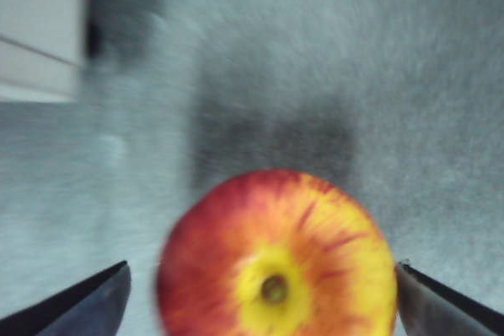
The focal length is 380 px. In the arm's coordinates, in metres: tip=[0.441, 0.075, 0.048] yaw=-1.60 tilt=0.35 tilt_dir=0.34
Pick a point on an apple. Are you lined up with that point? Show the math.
Apple: at (276, 292)
Spot straight below the gripper: (265, 271)
Offset right in the picture ≈ 0.007 m
Offset up in the picture ≈ 0.001 m
Picture right, in the arm's axes = (cos(yaw), sin(yaw)) = (cos(-1.60), sin(-1.60)) = (-0.029, -1.000)
Picture up, in the arm's axes = (-sin(yaw), cos(yaw)) = (1.000, -0.029)
Move = offset right × picture right + offset up × picture up = 0.007 × (-0.029, -1.000) + 0.001 × (1.000, -0.029) = (0.001, -0.007) m
Target = tip + move = (0.441, 0.075) + (0.001, -0.007) = (0.442, 0.068) m
Distance to move = √(0.001² + (-0.007)²) = 0.007 m
Lined up (within 0.02 m)? 0.007 < 0.02, so yes
